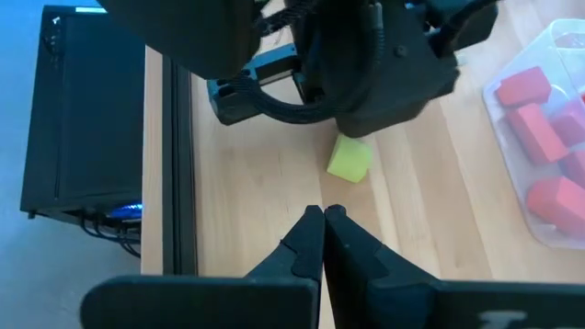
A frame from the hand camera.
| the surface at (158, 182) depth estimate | 216 mm |
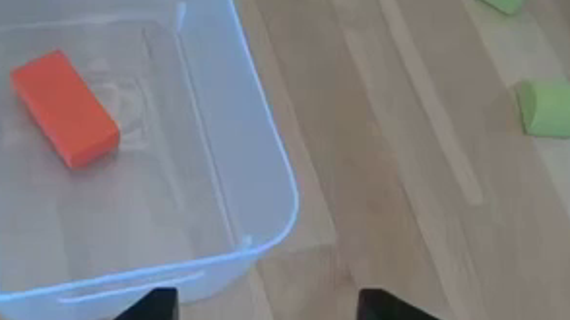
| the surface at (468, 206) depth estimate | 373 mm |
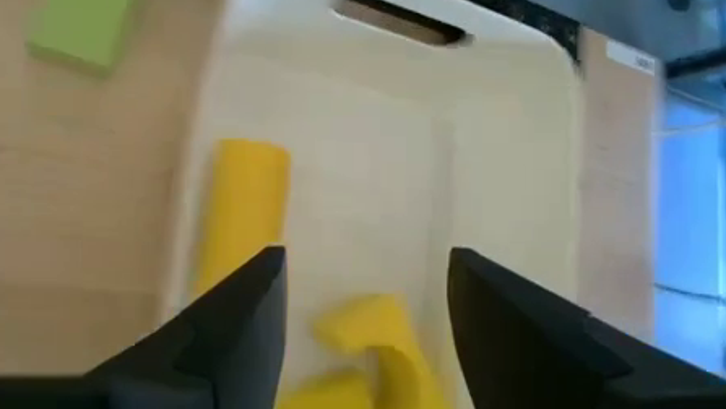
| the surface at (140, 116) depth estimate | 211 mm |
